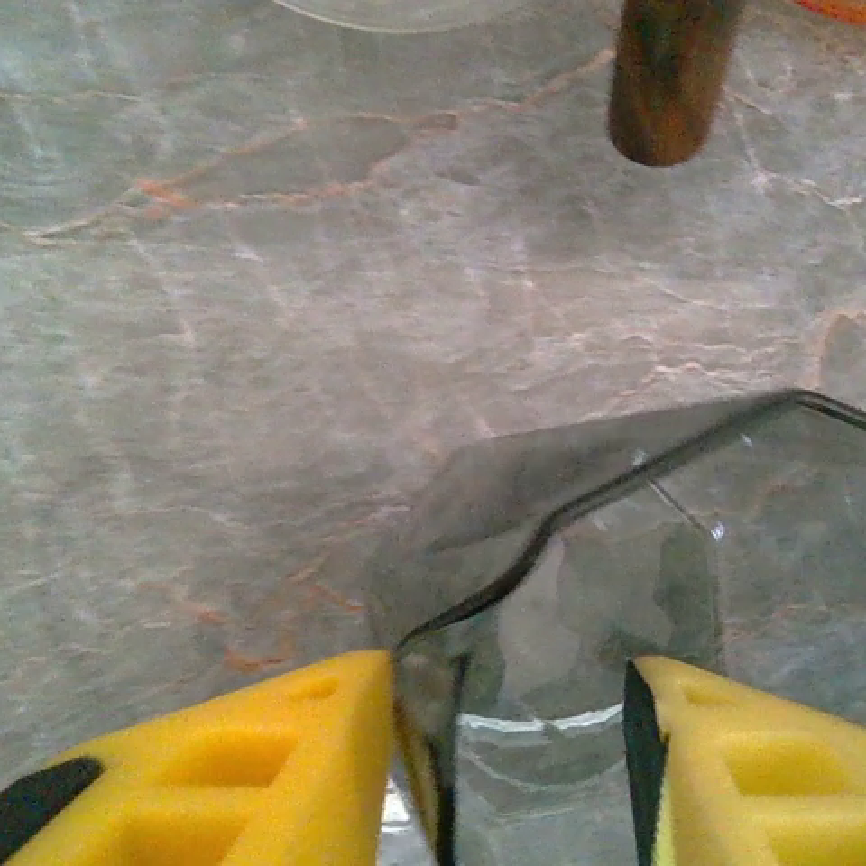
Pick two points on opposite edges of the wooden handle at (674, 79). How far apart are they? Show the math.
Physical span ≈ 2.0 cm
Edge pixels: (615, 67), (719, 88)
Apparent span = √((719 − 615)² + (88 − 67)²) = 106 px
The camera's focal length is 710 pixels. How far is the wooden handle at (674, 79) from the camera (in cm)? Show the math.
Depth = focal length × physical span ÷ apparent span = 710 × 2.0 ÷ 106 = 13.4 cm
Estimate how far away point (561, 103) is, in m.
0.179
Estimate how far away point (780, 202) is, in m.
0.192
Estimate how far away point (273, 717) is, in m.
0.075
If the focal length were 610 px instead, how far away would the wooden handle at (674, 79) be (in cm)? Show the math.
Depth = focal length × physical span ÷ apparent span = 610 × 2.0 ÷ 106 = 11.5 cm
